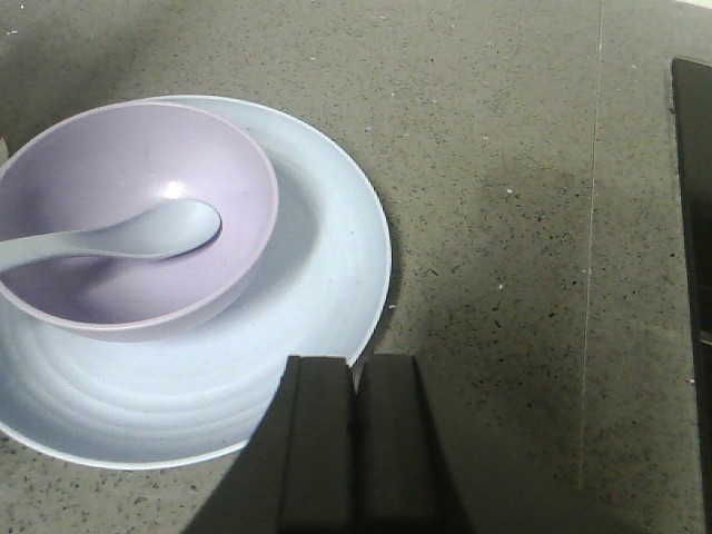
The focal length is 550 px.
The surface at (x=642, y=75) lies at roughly 0.449 meters from the camera.
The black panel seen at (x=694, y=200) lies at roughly 0.367 meters from the camera.
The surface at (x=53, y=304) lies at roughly 0.251 meters from the camera.
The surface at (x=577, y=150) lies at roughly 0.391 meters from the camera.
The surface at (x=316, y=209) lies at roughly 0.325 meters from the camera.
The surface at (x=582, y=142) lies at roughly 0.397 meters from the camera.
